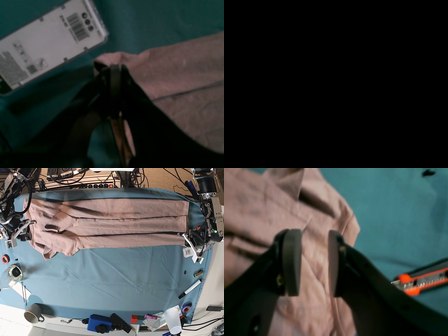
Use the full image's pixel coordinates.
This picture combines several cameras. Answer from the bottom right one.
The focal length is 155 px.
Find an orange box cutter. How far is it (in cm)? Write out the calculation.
Position in the image: (440, 274)
Edge pixels: (437, 262), (443, 285)
Apparent size = sqrt((443 - 437)**2 + (285 - 262)**2) = 24 px
True size ~ 3.5 cm
Depth = focal length * true size / apparent size = 155 * 3.5 / 24 = 22.6 cm
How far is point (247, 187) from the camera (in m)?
0.206
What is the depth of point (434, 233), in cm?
24.3
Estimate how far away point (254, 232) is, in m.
0.201
